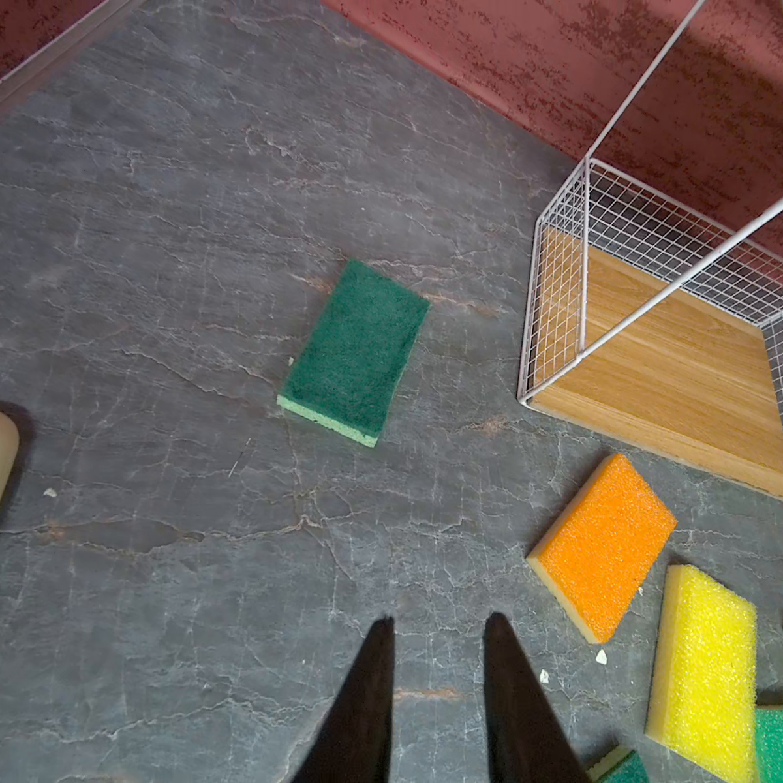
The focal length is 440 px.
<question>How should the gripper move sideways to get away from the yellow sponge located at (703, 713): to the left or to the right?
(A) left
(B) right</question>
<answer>A</answer>
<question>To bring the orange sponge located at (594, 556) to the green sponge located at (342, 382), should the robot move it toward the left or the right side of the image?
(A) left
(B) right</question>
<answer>A</answer>
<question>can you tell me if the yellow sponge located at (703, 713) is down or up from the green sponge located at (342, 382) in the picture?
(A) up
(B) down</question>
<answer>B</answer>
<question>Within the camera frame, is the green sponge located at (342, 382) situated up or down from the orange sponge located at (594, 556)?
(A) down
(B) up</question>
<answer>B</answer>
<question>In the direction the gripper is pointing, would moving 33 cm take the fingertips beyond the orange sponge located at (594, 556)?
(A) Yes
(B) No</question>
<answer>A</answer>
